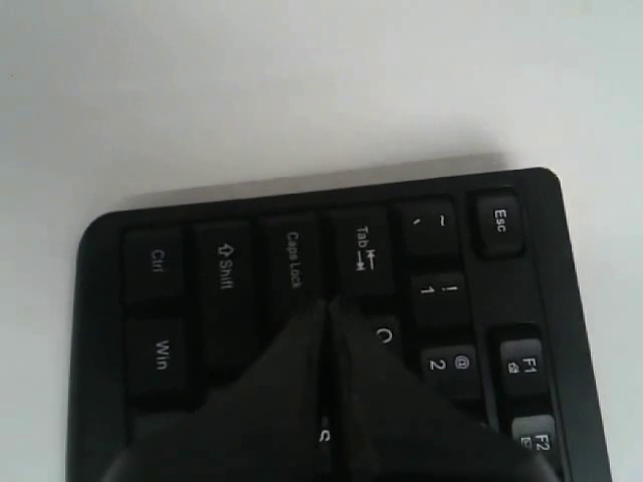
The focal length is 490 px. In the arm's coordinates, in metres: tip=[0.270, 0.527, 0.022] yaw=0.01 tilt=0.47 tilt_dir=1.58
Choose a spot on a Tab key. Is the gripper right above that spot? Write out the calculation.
Tab key: pixel (362, 252)
Where the gripper would land: (323, 343)
Gap right in the picture ~ 0.009 m
Gap up in the picture ~ 0.027 m
Picture right, in the arm's axes = (cos(yaw), sin(yaw)) = (cos(0.01), sin(0.01)) = (1.000, 0.010)
Picture up, in the arm's axes = (-sin(yaw), cos(yaw)) = (-0.010, 1.000)
Move = gap right * picture right + gap up * picture up = 0.009 * (1.000, 0.010) + 0.027 * (-0.010, 1.000) = (0.009, 0.027) m
Target = tip + move = (0.270, 0.527) + (0.009, 0.027) = (0.279, 0.554) m
Distance to move = sqrt(0.009**2 + 0.027**2) = 0.028 m
Lined up (within 0.02 m)? 0.028 >= 0.02, so no
